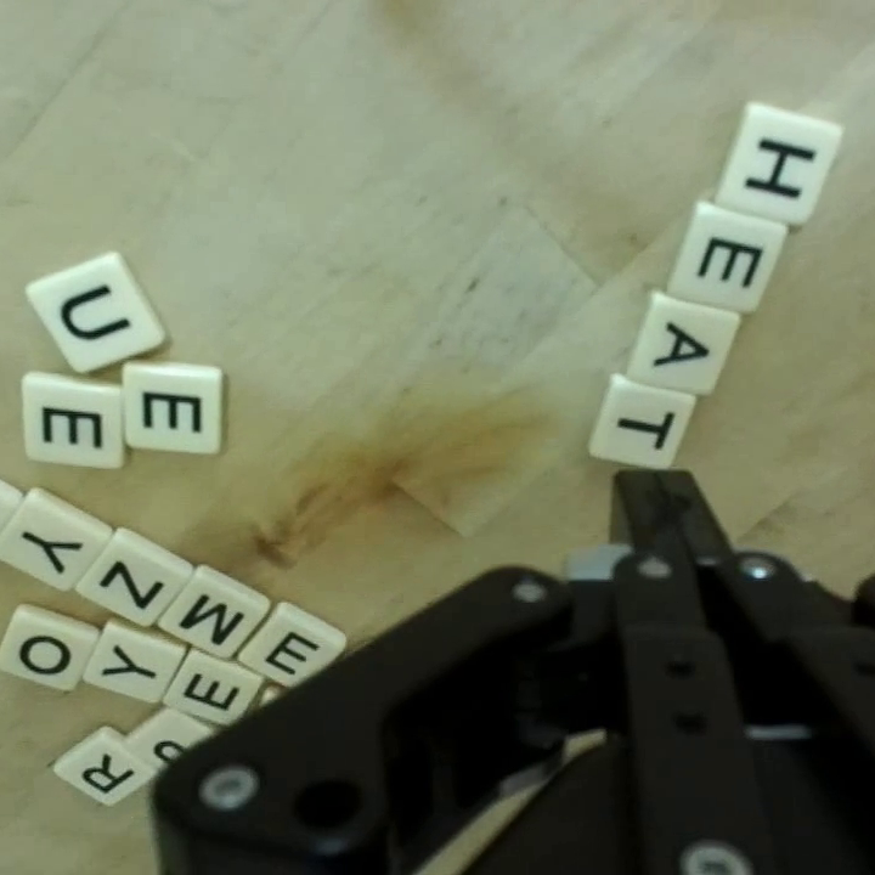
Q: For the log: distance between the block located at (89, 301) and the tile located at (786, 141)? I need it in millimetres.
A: About 133 mm.
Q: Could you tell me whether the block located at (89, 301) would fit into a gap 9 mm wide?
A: No.
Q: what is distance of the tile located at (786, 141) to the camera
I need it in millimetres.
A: About 166 mm.
